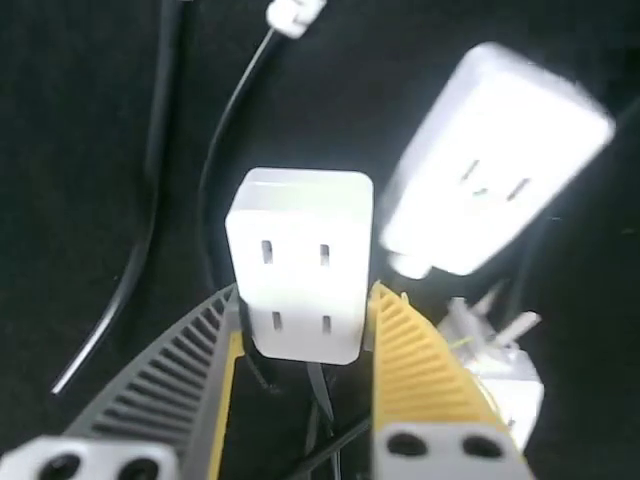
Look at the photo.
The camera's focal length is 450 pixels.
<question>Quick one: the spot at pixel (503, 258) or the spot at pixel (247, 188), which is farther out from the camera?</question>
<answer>the spot at pixel (503, 258)</answer>
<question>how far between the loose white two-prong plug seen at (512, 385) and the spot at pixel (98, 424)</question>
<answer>10.7 cm</answer>
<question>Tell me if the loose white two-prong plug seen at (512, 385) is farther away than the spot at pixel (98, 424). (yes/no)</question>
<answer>yes</answer>
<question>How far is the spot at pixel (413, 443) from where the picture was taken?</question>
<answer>7.7 cm</answer>
